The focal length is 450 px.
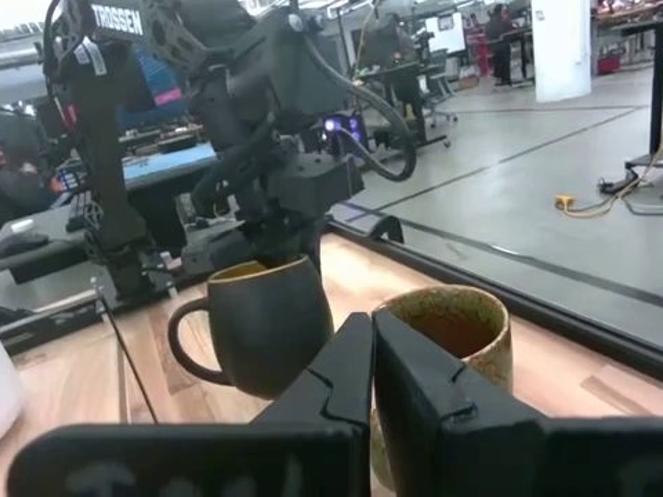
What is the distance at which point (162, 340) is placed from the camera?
611 mm

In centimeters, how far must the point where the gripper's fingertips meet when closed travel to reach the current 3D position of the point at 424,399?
4.4

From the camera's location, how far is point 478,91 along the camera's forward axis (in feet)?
21.276

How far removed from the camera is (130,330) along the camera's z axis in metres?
0.659

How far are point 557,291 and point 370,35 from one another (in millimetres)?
4343

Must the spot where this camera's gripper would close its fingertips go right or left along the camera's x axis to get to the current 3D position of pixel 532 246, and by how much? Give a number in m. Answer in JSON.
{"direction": "right", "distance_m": 1.183}

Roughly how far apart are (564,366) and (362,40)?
18.477ft

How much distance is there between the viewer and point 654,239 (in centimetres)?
241.6

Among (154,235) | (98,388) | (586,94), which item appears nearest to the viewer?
(98,388)

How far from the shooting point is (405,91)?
5474 mm

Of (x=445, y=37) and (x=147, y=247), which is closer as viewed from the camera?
(x=147, y=247)

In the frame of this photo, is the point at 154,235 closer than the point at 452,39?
Yes

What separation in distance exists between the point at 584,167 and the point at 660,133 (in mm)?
555

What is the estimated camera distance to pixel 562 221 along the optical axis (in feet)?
9.490

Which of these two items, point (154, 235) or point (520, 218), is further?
point (520, 218)

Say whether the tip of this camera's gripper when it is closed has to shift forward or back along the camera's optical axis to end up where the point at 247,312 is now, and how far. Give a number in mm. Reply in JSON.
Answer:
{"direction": "forward", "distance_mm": 224}

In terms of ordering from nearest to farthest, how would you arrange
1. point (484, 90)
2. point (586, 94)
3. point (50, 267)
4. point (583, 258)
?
1. point (50, 267)
2. point (583, 258)
3. point (586, 94)
4. point (484, 90)

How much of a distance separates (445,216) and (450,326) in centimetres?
317.9

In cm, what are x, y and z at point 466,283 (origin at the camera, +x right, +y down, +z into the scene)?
(16.9, 4.4, 56.5)

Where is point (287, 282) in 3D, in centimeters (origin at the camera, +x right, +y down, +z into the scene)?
(-3.3, 2.6, 34.0)

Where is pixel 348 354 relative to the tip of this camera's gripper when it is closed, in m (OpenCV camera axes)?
(-0.006, 0.000, -0.029)

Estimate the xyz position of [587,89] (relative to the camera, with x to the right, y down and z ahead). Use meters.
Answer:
(3.269, -2.036, 5.730)

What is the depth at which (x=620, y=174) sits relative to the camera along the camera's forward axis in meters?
3.393

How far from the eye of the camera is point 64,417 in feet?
0.782

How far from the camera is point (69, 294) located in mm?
855

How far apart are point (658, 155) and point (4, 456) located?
158.69 inches

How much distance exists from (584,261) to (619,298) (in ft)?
1.264
